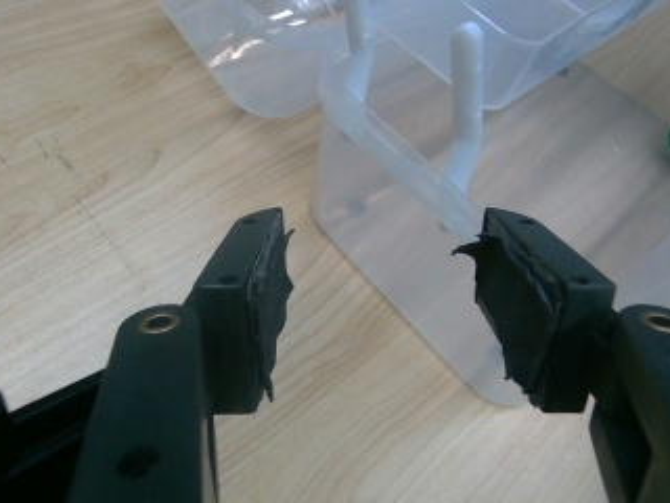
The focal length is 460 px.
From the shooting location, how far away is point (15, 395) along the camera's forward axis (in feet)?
0.688

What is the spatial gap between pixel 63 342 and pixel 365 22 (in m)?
0.201

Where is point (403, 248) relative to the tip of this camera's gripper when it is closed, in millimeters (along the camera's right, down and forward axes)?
(28, 3, 135)

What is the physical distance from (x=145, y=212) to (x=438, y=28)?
7.41 inches

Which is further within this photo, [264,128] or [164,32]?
[164,32]

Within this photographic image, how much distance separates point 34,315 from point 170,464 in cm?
22.0

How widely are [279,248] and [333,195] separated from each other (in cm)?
15.0

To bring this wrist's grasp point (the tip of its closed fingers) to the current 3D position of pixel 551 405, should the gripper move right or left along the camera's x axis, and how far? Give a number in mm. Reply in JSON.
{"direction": "right", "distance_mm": 32}

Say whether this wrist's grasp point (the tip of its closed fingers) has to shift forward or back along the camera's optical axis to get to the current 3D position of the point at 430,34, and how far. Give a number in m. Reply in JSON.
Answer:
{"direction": "forward", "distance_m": 0.054}

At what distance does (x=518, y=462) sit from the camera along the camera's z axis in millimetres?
222

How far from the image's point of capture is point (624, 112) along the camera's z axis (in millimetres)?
372

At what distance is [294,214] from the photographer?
0.277m

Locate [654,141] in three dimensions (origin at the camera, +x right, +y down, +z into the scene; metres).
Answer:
(0.261, -0.090, 0.359)

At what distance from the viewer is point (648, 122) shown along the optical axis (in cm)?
37.0

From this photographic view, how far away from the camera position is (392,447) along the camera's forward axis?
218 mm

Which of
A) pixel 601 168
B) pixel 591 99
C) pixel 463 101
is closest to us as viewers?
pixel 463 101

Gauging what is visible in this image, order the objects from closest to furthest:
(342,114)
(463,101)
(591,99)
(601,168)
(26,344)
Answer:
1. (463,101)
2. (342,114)
3. (26,344)
4. (601,168)
5. (591,99)

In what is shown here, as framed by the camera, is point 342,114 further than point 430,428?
No

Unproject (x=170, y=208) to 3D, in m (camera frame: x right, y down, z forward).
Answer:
(-0.095, -0.025, 0.268)

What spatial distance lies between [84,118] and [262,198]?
4.95 inches

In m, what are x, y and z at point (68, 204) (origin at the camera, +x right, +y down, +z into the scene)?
(-0.150, -0.027, 0.260)

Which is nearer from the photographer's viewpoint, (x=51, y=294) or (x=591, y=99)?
(x=51, y=294)

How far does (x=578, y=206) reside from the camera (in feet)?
1.022

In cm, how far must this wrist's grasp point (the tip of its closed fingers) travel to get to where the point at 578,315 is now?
4.8

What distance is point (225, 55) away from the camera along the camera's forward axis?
0.336 meters

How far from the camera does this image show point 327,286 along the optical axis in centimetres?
25.6

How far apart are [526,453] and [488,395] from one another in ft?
0.108
